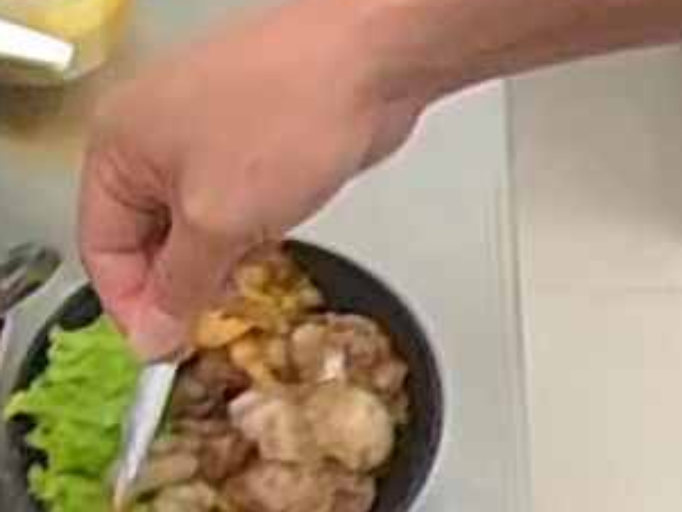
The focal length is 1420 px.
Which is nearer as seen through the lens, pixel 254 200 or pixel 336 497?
pixel 254 200

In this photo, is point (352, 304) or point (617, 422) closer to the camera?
point (352, 304)

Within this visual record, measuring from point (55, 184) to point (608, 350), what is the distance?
101.4cm

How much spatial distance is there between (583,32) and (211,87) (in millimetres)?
112

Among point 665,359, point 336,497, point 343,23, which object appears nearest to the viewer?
point 343,23

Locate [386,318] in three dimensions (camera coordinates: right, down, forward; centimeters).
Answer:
(2.0, 2.8, 63.9)

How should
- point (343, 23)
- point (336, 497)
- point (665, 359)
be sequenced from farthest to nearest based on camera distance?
point (665, 359), point (336, 497), point (343, 23)

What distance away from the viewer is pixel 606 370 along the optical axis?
5.674 feet

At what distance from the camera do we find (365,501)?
60.4 centimetres

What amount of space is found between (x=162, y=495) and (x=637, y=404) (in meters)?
1.254

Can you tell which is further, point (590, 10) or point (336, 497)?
point (336, 497)

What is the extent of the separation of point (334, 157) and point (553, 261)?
49.72 inches

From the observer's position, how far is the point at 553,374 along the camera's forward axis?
5.665ft

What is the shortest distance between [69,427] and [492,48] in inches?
10.72

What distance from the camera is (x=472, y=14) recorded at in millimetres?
403

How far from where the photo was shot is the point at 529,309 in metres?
1.650

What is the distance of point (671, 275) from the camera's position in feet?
5.513

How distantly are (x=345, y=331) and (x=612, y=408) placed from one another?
1.166 metres

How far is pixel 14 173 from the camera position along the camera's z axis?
2.726 feet

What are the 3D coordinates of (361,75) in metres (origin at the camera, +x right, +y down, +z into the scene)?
(0.006, -0.052, 0.405)

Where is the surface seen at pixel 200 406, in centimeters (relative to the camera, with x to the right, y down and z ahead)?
(-6.1, 6.6, 62.4)

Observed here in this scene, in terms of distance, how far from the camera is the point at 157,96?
15.90 inches

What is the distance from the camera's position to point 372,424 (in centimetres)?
60.5
